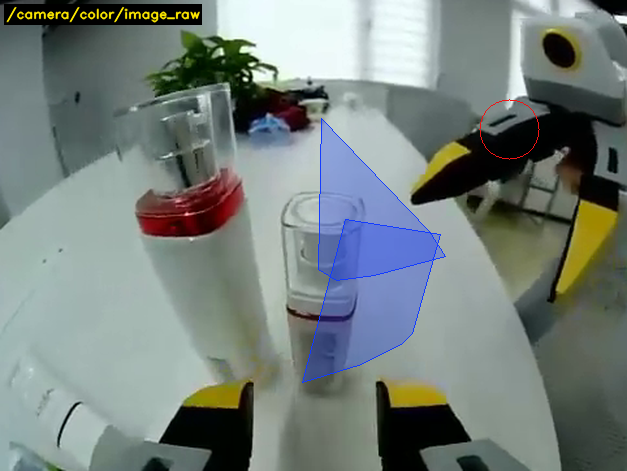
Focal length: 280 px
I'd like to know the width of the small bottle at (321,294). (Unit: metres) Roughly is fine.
0.03
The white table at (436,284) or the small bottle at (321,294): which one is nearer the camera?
small bottle
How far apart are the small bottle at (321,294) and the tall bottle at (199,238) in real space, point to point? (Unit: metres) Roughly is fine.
0.05
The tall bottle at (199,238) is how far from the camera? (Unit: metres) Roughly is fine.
0.09
